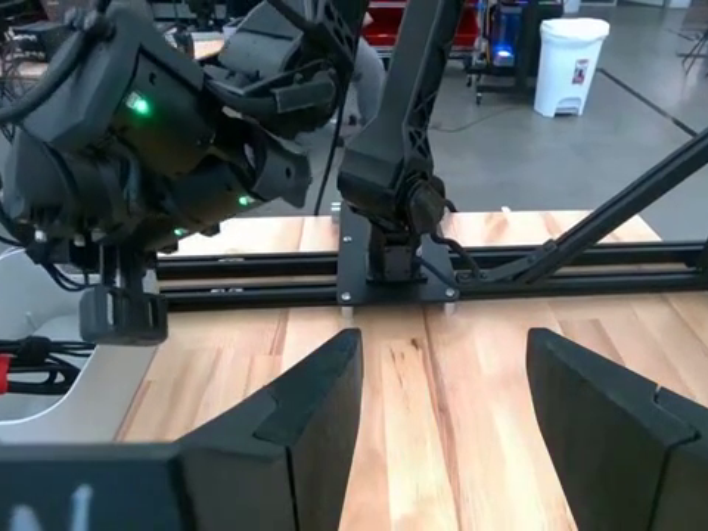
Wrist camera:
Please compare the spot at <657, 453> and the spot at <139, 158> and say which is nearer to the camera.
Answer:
the spot at <657, 453>
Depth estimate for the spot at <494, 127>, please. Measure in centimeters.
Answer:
313.6 cm
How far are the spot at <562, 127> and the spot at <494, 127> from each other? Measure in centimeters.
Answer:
46.9 cm
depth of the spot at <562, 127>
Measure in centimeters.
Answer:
311.1 cm
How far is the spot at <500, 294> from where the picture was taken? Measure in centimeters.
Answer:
50.4 cm
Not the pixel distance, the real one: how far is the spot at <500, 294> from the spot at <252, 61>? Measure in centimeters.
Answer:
33.9 cm
